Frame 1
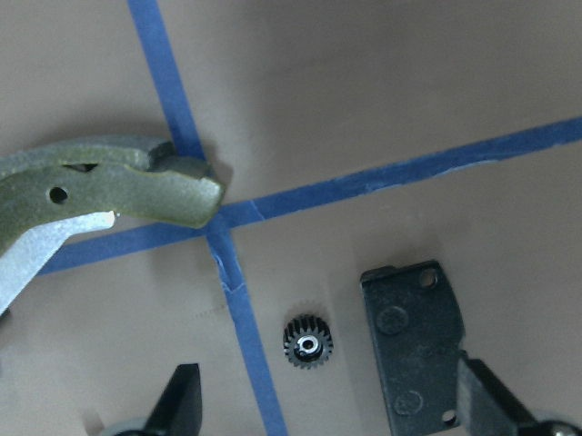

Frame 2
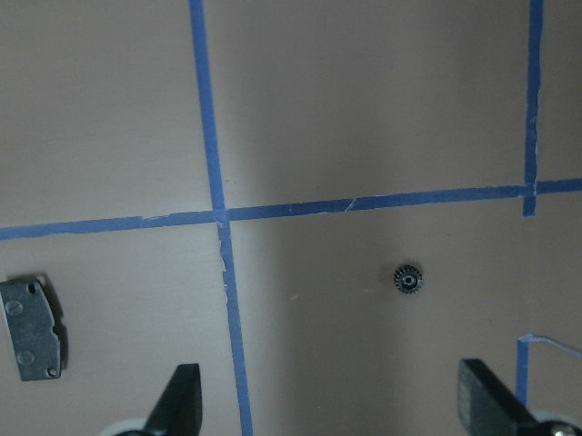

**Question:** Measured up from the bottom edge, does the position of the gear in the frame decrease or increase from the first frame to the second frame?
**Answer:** increase

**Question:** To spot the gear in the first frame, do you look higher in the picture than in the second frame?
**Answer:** no

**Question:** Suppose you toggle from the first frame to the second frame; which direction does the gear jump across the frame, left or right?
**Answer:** right

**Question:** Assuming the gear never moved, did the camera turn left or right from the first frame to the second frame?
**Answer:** left

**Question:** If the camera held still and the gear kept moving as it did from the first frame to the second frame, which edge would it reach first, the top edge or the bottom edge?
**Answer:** the top edge

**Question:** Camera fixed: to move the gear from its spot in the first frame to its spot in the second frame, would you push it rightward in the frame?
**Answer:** yes

